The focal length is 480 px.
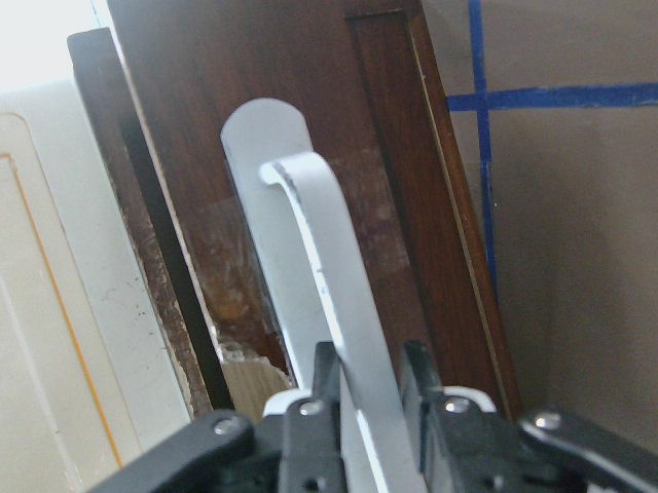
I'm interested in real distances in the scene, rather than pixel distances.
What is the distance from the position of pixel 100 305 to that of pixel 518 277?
242 millimetres

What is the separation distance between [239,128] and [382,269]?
3.29 inches

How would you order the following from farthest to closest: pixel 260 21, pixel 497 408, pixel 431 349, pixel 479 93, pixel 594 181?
pixel 497 408, pixel 431 349, pixel 479 93, pixel 594 181, pixel 260 21

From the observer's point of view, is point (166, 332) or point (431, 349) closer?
point (166, 332)

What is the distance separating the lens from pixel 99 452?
24.2cm

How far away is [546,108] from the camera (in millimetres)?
245

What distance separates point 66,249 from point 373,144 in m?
0.160

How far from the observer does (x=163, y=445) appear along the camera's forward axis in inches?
3.83

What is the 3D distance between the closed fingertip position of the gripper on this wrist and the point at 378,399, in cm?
1.8

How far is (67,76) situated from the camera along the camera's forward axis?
23.8cm

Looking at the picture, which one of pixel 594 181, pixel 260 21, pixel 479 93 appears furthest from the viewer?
pixel 479 93

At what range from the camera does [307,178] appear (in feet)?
0.450

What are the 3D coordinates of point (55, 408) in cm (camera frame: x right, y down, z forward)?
(-13.8, 8.0, 23.5)

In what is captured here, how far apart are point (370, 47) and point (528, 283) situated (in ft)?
0.571

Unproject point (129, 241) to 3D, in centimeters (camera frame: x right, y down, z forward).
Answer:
(-10.7, -0.1, 24.7)

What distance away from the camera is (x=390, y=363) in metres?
0.145

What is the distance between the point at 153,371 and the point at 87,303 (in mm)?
48

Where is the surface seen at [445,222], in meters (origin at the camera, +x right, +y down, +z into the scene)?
(0.070, -0.014, 0.310)

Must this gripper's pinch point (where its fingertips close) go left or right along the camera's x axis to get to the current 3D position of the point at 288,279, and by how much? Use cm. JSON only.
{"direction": "left", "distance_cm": 2.7}

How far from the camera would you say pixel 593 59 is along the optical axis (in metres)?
0.214

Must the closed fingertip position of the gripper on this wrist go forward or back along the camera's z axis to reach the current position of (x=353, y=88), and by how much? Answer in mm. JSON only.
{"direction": "forward", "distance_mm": 33}

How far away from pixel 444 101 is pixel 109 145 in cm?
20.0

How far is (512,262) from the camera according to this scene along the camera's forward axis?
0.304 meters

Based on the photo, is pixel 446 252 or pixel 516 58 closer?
pixel 516 58

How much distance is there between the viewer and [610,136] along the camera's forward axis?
0.716ft

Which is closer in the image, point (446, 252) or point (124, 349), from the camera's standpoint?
point (124, 349)

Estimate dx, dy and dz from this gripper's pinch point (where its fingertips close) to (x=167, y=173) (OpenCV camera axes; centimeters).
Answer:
(-7.1, -6.4, 0.8)
